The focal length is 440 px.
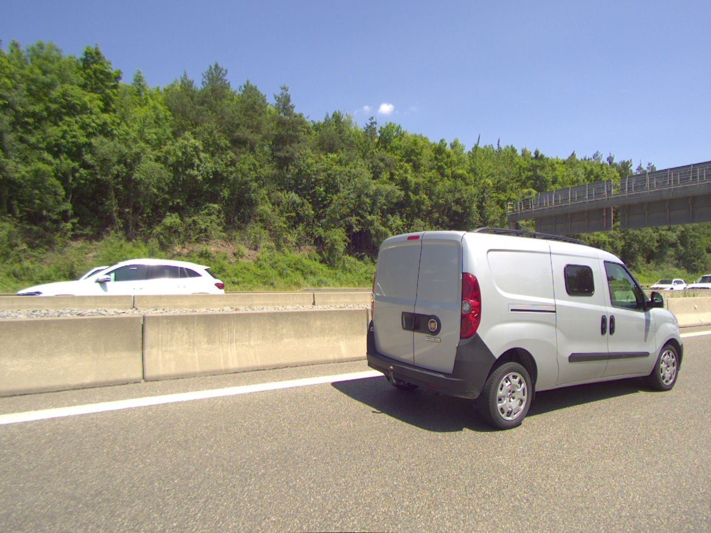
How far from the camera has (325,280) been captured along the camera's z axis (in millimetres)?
34709

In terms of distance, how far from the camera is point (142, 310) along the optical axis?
693 centimetres

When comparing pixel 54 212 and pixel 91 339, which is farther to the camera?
pixel 54 212

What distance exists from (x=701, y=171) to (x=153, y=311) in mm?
36864

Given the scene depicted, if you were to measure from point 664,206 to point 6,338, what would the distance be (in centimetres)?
3870

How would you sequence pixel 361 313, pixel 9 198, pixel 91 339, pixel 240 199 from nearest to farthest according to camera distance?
pixel 361 313 < pixel 91 339 < pixel 9 198 < pixel 240 199

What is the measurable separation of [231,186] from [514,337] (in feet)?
118

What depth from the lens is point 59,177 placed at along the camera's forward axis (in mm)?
31329

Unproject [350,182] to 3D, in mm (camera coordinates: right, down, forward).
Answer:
(-458, -7521, 40831)

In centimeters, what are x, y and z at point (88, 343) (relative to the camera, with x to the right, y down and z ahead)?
(-329, 91, 532)

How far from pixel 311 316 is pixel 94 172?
31.0 metres

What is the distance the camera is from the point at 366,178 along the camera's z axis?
40.0 metres

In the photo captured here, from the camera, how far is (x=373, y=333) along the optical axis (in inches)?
167

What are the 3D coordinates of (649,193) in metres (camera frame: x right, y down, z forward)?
(21.38, -5.12, 32.36)

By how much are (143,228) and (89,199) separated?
4.19 metres

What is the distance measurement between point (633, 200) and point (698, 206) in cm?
434

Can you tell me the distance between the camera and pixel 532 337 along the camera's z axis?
4.39 meters

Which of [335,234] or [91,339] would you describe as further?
[335,234]

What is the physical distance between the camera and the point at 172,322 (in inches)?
231

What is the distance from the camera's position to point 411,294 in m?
3.90

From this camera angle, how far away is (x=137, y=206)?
32.4 metres

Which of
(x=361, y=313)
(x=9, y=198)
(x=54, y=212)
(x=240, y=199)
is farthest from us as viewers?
(x=240, y=199)
